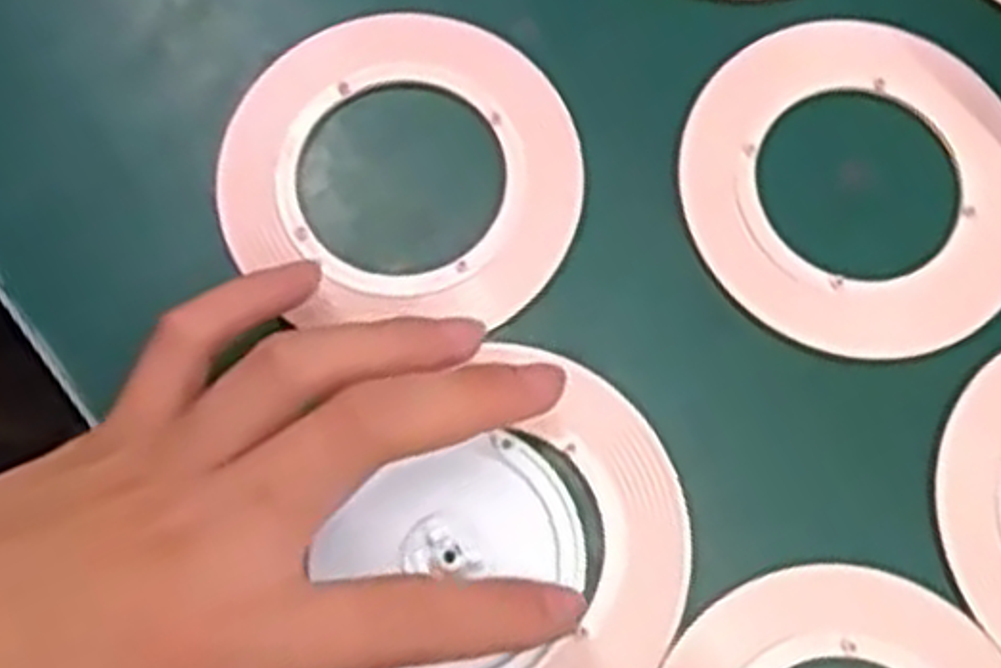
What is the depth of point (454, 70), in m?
0.381
